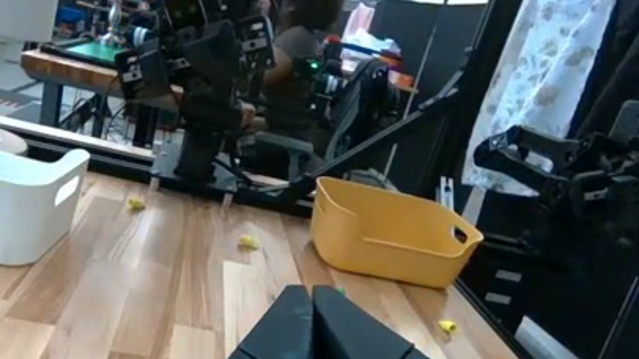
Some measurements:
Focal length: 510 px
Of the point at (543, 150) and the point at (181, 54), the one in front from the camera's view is the point at (181, 54).
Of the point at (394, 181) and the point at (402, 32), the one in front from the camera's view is the point at (394, 181).
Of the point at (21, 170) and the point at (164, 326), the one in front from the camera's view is the point at (164, 326).
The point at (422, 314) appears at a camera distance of 22.8 inches.
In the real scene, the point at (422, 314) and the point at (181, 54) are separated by 15.6 inches, point to point.
